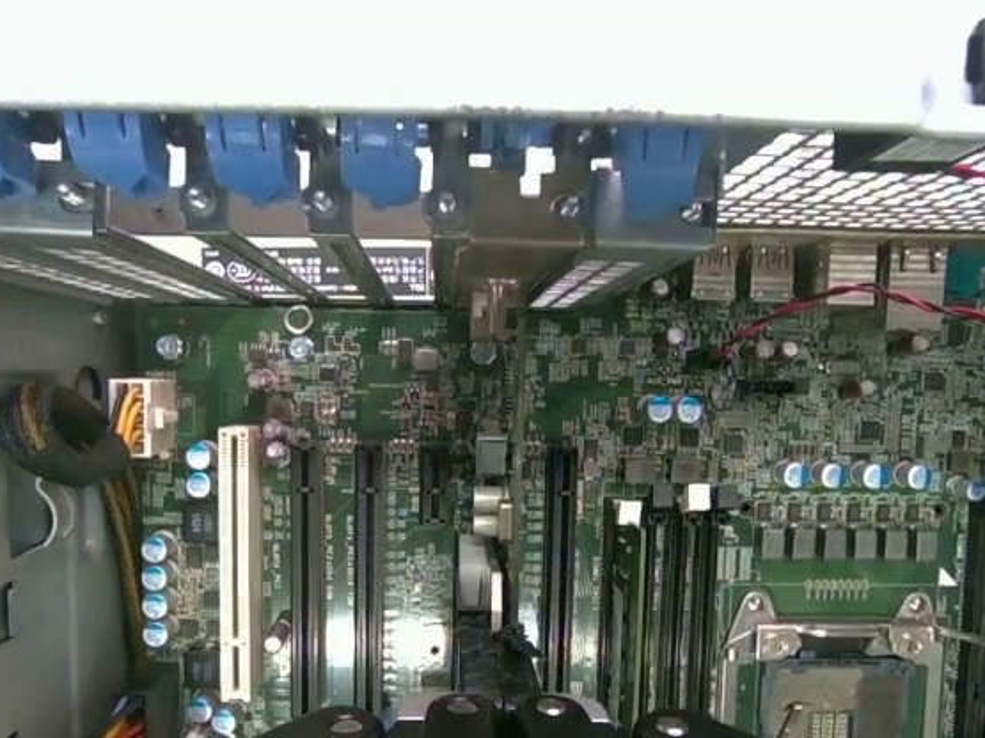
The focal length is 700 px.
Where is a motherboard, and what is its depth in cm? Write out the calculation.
Pixel: (723, 536)
Edges: (145, 503), (967, 554)
Size in the image = sqrt((967 - 145)^2 + (554 - 503)^2) = 824 px
Real size ≈ 27.3 cm
Distance from the camera = focal length * real size / size in the image = 700 * 27.3 / 824 = 23.2 cm
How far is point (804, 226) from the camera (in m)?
0.188
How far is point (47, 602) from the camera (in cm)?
18.7
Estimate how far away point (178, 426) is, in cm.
22.2
